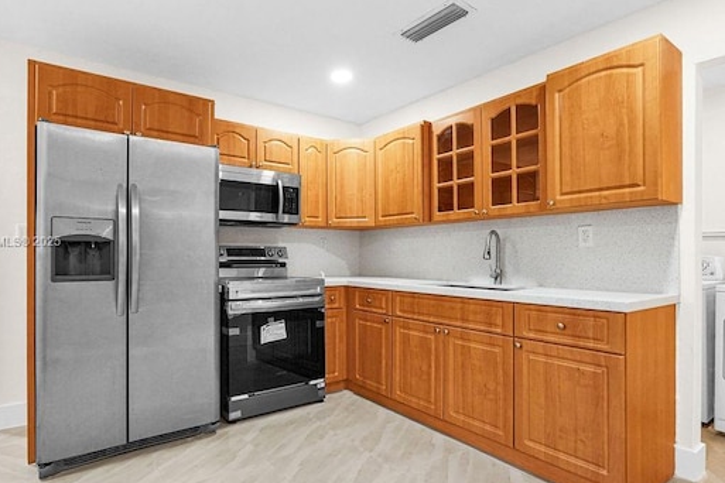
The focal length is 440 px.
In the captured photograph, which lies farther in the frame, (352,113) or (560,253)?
(352,113)

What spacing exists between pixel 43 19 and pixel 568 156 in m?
3.04

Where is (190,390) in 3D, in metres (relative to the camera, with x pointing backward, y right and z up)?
(-2.51, -1.03, -0.88)

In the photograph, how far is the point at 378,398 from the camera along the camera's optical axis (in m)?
3.24

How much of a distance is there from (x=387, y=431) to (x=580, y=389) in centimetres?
121

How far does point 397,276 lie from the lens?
401 cm

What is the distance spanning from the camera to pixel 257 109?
3.74 metres

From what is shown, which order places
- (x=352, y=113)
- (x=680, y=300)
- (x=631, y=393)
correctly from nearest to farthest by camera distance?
(x=631, y=393) < (x=680, y=300) < (x=352, y=113)

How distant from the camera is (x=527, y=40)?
9.22 feet

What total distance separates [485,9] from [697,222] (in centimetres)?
155

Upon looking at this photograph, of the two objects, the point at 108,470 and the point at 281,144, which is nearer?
the point at 108,470

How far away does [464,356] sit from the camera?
258cm

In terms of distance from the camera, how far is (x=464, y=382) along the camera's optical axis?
2.58m

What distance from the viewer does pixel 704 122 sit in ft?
12.0

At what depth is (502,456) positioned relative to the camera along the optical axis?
240cm

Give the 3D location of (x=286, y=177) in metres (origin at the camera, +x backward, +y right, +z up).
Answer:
(-3.43, -0.62, 0.51)

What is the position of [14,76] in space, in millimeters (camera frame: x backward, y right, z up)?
(-2664, -2259, 1070)

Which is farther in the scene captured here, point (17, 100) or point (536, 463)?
point (17, 100)

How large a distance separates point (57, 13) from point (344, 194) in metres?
2.33

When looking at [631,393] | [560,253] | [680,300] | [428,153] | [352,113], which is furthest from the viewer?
[352,113]

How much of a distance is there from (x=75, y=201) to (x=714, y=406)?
3988 millimetres

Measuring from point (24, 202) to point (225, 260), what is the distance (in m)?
1.38

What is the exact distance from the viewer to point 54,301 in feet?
6.91
